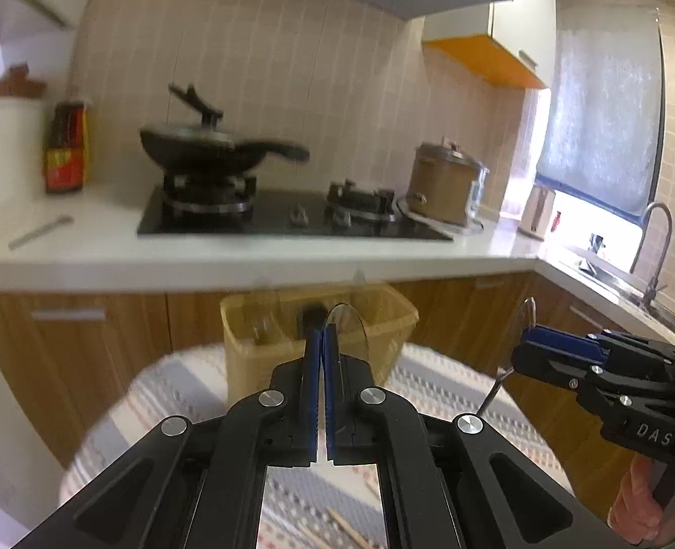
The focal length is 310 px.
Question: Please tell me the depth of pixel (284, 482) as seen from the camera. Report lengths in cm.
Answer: 25.3 centimeters.

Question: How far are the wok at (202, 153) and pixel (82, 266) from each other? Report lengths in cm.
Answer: 30.5 centimeters.

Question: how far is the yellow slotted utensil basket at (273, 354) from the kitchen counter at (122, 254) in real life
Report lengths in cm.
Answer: 30.0 centimeters.

